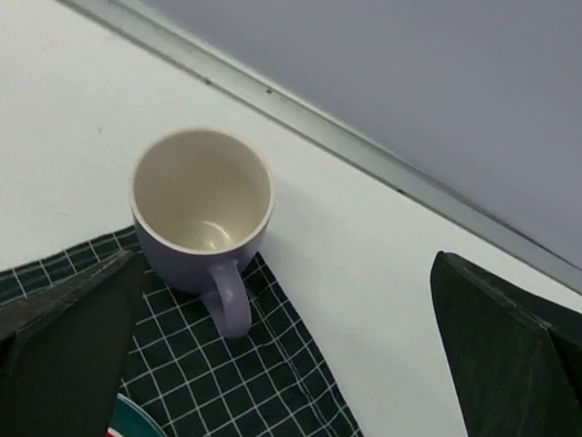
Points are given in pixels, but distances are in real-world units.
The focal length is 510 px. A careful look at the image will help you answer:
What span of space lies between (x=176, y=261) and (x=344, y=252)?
159 millimetres

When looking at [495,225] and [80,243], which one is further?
[495,225]

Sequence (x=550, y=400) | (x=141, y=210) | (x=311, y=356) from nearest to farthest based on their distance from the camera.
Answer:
(x=550, y=400)
(x=141, y=210)
(x=311, y=356)

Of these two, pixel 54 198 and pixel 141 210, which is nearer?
pixel 141 210

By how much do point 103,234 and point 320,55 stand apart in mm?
221

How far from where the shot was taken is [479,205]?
1.503 feet

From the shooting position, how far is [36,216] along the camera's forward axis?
14.12 inches

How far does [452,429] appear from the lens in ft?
1.16

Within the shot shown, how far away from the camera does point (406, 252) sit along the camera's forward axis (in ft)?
1.34

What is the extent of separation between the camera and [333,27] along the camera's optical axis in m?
0.38

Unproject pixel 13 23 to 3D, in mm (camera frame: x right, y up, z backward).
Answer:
(-245, 171, -430)

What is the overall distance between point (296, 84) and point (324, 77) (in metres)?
0.03

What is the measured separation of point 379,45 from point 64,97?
25.7 centimetres

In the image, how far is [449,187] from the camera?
0.46 meters

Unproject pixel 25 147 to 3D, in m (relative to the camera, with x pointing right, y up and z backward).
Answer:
(-0.204, 0.055, -0.381)

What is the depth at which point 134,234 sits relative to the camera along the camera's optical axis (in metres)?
0.37

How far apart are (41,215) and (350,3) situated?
269 mm

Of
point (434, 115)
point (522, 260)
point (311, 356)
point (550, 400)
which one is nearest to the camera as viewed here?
point (550, 400)

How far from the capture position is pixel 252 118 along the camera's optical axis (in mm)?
436

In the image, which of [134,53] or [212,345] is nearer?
[212,345]

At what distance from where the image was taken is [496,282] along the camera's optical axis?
4.50 inches

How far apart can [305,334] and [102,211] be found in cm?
17.3

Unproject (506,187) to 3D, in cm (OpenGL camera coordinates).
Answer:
(18.2, 2.7, -42.6)
